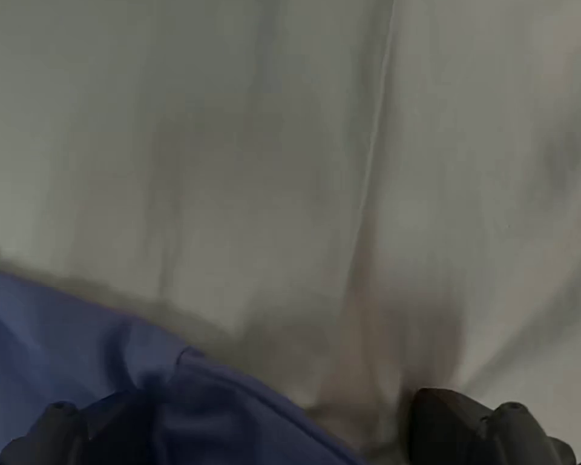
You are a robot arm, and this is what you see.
- Point (288, 170) is less than 20cm from camera, true?
- Yes
- Point (486, 338) is less than 3cm from camera, true?
- No
- Point (299, 393) is less than 12cm from camera, true?
- Yes
- Point (210, 128) is less than 20cm from camera, true?
- Yes
- Point (569, 340) is less than 3cm from camera, true?
- No
- Point (132, 252) is less than 5cm from camera, true?
- No
